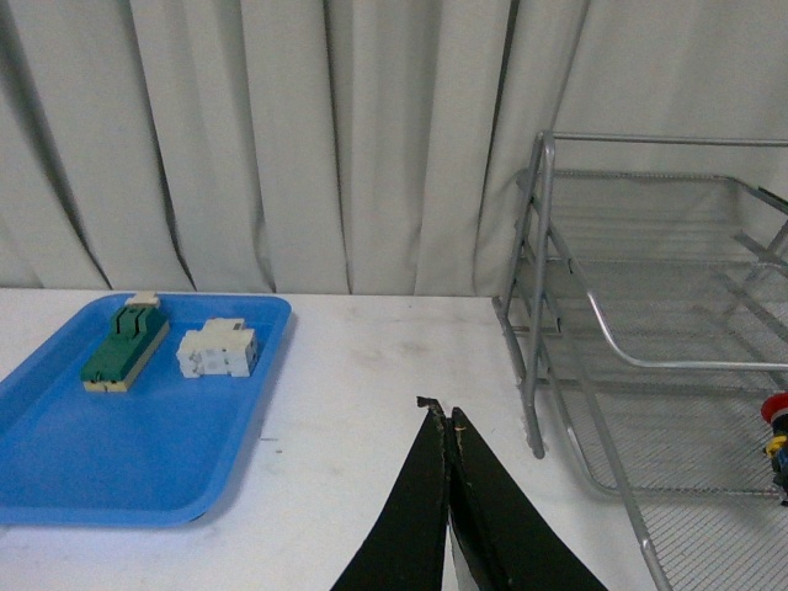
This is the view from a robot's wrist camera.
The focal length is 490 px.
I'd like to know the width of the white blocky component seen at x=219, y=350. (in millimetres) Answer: About 83 mm.
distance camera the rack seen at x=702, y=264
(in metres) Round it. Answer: It's about 0.60 m away.
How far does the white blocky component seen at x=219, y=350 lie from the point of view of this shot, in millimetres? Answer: Estimated at 540 mm.
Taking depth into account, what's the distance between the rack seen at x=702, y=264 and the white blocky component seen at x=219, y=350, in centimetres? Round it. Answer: About 58 cm apart.
